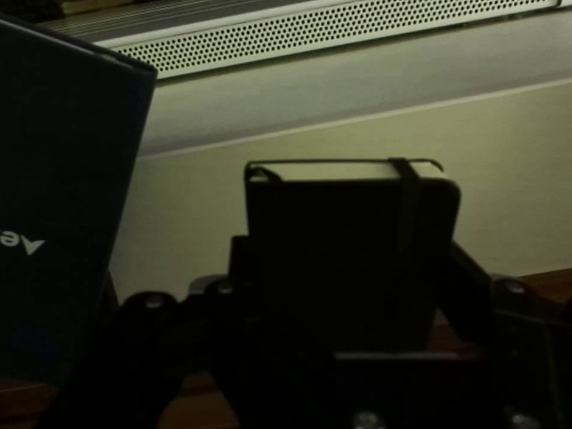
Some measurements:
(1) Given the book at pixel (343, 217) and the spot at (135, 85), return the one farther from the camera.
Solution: The spot at (135, 85)
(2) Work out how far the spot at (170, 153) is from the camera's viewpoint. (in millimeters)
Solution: 256mm
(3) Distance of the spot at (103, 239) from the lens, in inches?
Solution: 9.2in
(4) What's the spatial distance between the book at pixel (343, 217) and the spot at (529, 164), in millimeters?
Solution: 196mm
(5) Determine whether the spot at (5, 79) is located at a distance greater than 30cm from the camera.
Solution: No
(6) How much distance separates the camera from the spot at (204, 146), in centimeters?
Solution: 25.6cm
